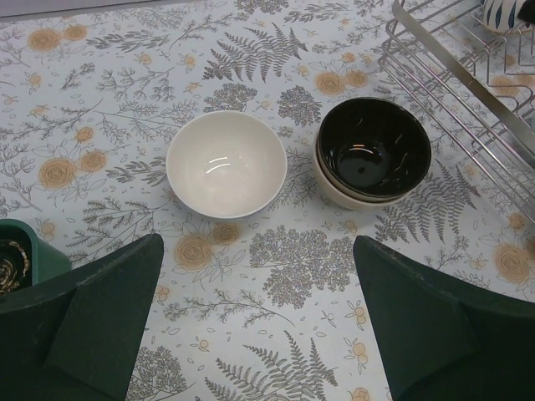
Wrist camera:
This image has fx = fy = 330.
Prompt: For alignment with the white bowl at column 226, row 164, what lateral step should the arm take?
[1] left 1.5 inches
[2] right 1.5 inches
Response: 1

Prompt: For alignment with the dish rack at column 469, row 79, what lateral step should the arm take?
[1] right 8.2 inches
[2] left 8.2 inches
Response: 1

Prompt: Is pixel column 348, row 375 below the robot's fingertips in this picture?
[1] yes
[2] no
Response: 1

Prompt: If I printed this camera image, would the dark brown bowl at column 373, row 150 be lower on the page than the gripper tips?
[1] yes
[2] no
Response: 2

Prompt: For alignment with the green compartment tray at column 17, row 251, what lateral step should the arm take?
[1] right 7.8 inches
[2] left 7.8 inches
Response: 2

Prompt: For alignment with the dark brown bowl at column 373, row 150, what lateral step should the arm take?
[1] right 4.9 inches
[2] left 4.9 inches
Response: 1

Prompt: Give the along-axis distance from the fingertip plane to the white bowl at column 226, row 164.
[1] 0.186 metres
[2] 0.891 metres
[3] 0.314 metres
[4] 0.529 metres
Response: 1

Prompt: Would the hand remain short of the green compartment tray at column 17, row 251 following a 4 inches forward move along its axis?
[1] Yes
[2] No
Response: 2

